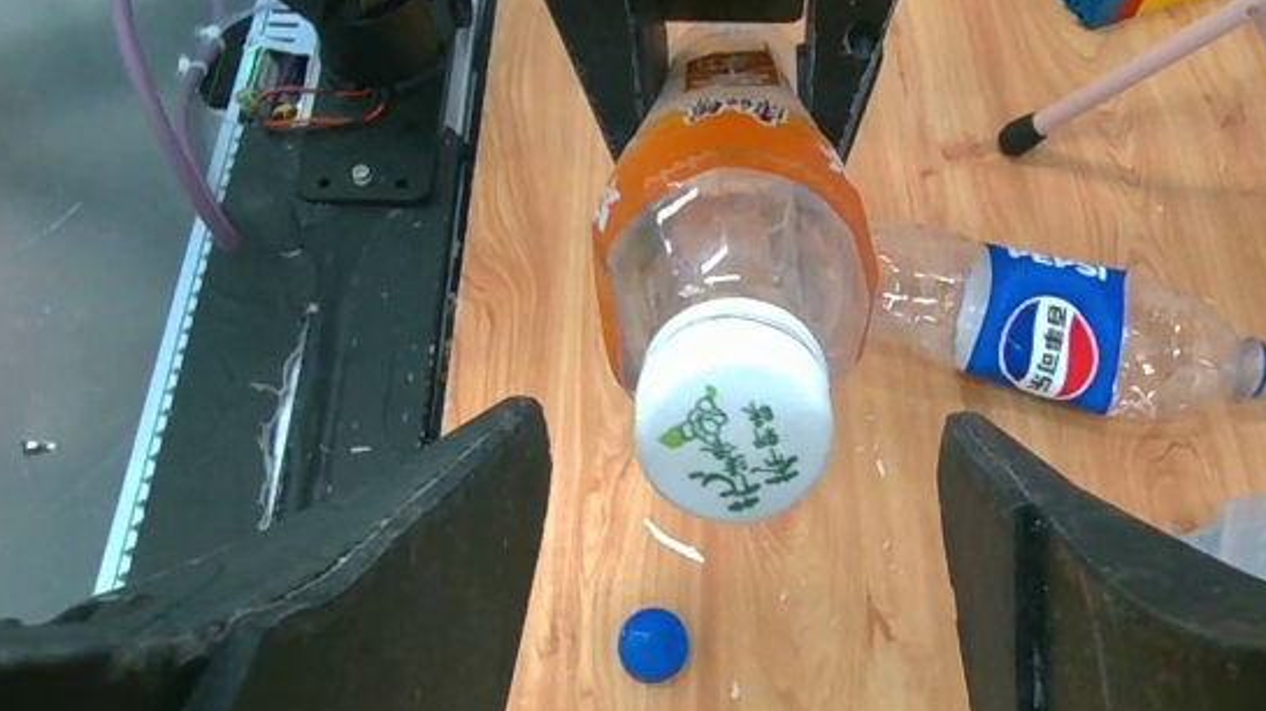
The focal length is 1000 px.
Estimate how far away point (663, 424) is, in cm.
14.5
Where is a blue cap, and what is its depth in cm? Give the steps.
Position in the image: (656, 644)
Edges: (653, 607), (653, 681)
Apparent span = 681 - 607 = 74 px
Actual span ~ 3.0 cm
Depth = focal length * actual span / apparent span = 1000 * 3.0 / 74 = 40.5 cm
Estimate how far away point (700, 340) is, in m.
0.143
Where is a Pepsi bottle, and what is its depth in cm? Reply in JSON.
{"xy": [1060, 333], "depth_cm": 49.0}
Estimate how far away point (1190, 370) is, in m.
0.495
